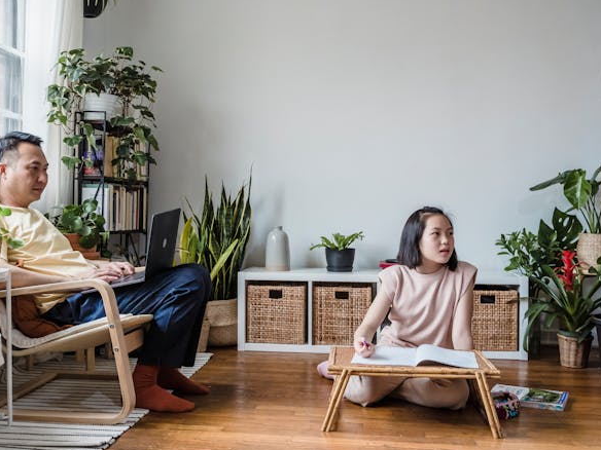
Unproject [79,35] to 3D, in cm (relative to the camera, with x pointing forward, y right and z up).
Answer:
(371, -125, 107)

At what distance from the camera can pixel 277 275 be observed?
12.2ft

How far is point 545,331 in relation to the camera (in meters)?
4.00

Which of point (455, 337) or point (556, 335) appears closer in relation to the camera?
point (455, 337)

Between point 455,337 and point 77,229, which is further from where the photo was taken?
point 77,229

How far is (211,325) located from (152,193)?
3.39 feet

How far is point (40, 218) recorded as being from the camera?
2.72 metres

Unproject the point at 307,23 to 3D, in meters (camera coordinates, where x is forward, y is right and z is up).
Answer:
(4.12, 0.04, 1.26)

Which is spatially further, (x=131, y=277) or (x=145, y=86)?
(x=145, y=86)

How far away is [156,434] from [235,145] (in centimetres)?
227

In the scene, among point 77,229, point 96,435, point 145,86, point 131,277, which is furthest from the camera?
point 145,86

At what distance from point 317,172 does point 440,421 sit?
203 cm

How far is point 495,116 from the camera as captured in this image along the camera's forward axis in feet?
13.1

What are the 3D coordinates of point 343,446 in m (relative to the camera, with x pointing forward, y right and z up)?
(2.18, 0.14, -0.72)

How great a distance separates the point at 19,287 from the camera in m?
2.34

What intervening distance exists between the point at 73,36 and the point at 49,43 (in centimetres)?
18

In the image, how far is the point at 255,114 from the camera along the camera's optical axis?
4.16 meters

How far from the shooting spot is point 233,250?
12.4ft

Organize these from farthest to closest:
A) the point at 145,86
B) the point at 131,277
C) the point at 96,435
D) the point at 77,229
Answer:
1. the point at 145,86
2. the point at 77,229
3. the point at 131,277
4. the point at 96,435

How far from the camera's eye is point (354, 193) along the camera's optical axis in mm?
4098

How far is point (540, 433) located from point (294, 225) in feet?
7.00

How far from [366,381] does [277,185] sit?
1.83 m

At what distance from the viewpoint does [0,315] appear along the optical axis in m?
2.24
